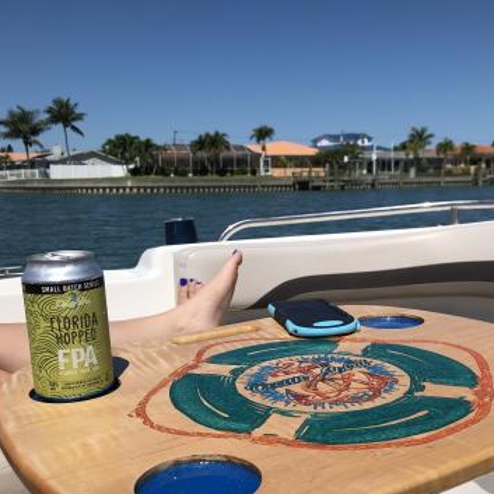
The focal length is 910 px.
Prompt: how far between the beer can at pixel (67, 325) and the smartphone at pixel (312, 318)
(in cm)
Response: 31.2 centimeters.

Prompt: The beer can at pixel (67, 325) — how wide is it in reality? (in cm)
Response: 6.4 centimeters.

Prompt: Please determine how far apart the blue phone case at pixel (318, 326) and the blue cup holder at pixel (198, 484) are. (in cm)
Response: 33.8 centimeters.

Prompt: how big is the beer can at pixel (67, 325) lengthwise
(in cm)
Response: 12.2 centimeters.

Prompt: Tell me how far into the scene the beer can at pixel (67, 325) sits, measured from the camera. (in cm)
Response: 73.6 centimeters.

